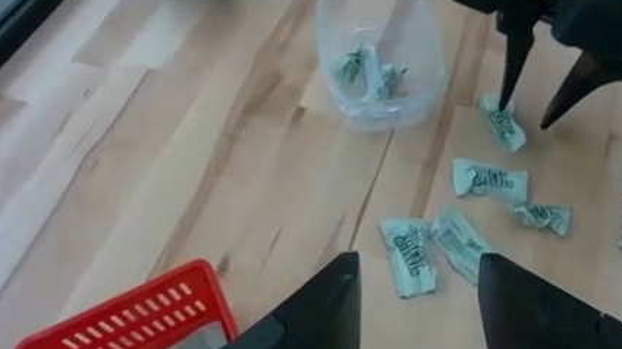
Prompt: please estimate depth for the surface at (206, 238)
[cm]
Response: 36.7 cm.

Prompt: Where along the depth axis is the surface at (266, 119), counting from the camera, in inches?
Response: 16.4 in.

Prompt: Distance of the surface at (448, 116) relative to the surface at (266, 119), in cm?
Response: 15.6 cm.

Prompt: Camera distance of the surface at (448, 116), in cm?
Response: 40.1 cm.

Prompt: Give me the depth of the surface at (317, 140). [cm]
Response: 40.1 cm.

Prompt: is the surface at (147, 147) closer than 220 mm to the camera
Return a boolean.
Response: False

